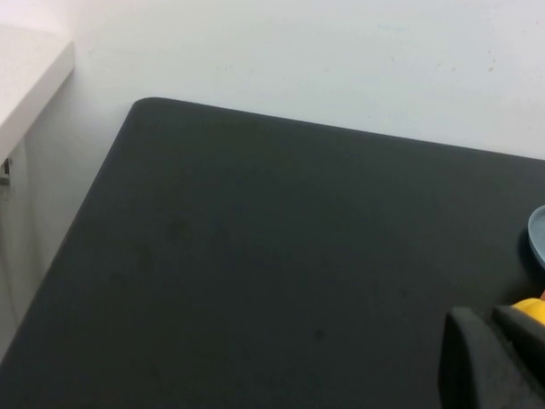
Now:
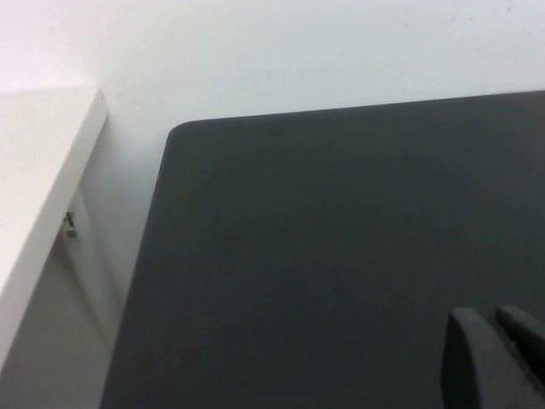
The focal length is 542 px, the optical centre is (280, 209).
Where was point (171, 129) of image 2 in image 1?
[137, 101]
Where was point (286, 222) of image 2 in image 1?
[235, 221]
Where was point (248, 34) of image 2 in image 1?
[239, 26]
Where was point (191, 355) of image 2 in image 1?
[109, 336]
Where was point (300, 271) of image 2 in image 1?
[240, 273]
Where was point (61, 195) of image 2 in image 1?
[4, 138]
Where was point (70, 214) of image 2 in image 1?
[8, 161]
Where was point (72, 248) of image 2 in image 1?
[2, 196]
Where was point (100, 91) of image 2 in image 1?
[72, 43]
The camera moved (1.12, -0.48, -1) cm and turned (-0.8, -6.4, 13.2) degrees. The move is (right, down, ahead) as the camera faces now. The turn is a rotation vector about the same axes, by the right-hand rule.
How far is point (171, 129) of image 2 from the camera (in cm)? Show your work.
Match in image 1: (137, 101)
Lens distortion: small
Without the rotation = (137, 101) rotated by (0.8, 6.4, -13.2) degrees = (178, 124)
Disparity in x = 178 − 171 = 7 px, too small to triangulate
Depth by eye ≈ 63.6 cm
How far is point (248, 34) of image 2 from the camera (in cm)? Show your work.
Match in image 1: (239, 26)
Lens distortion: small
Without the rotation = (239, 26) rotated by (0.8, 6.4, -13.2) degrees = (258, 26)
Disparity in x = 258 − 248 = 10 px
Pixels from centre = 258 − 280 = -22 px
Depth = (focal length × move right − pixels from centre × move ahead) / disparity = (542 × 1.12 − (-22) × (-1)) / 10 = (607.04 − 22) / 10 = 585.04 / 10 = 58.5 cm
